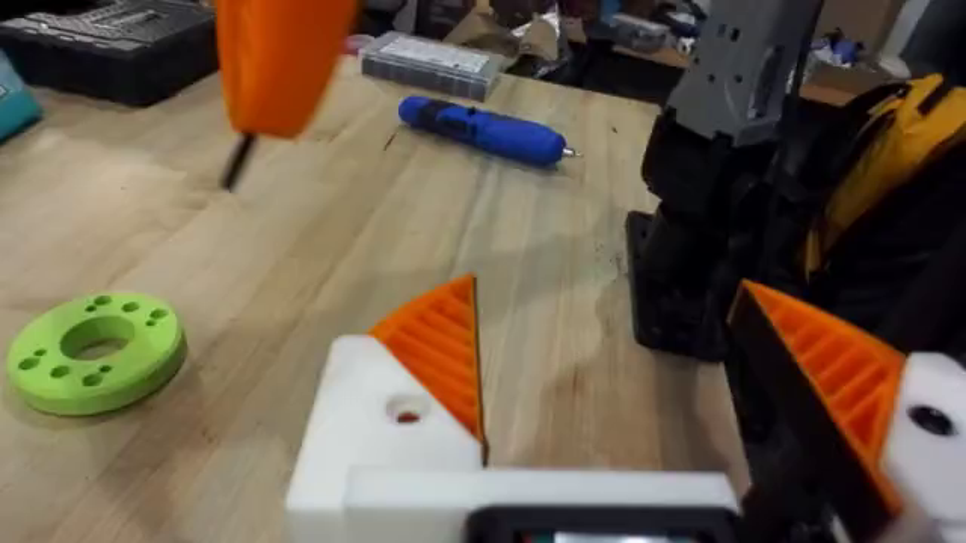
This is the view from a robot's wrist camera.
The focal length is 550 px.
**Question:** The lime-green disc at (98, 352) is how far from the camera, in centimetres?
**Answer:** 34.3 cm

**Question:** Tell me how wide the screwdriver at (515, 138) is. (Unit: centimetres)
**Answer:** 4.3 cm

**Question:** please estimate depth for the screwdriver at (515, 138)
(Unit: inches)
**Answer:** 24.7 in

